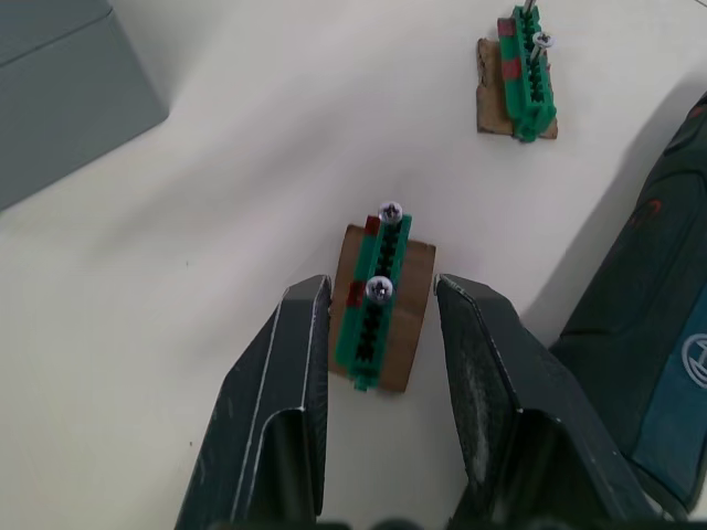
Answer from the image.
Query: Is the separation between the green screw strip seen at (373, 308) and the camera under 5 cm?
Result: No
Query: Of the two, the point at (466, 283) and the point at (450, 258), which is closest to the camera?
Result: point at (466, 283)
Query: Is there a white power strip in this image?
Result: No
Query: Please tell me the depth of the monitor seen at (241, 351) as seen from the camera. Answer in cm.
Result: Monitor not found
